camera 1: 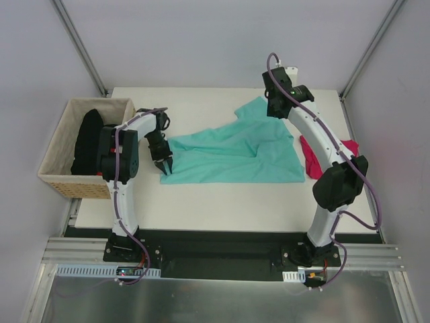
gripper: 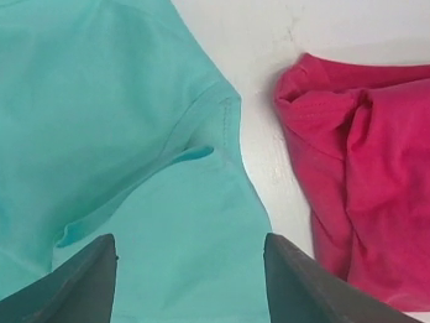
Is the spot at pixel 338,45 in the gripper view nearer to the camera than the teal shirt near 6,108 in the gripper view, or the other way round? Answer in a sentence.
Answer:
When the teal shirt near 6,108 in the gripper view and the spot at pixel 338,45 in the gripper view are compared by distance to the camera, the closer is the teal shirt near 6,108 in the gripper view.
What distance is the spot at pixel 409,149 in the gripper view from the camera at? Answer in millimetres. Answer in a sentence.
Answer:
The camera is separated from the spot at pixel 409,149 in the gripper view by 369 millimetres.
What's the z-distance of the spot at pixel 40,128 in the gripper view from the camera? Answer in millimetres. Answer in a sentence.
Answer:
Looking through the camera, the spot at pixel 40,128 in the gripper view is about 340 millimetres away.
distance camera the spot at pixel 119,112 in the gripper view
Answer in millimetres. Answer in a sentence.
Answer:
The spot at pixel 119,112 in the gripper view is at a depth of 354 millimetres.
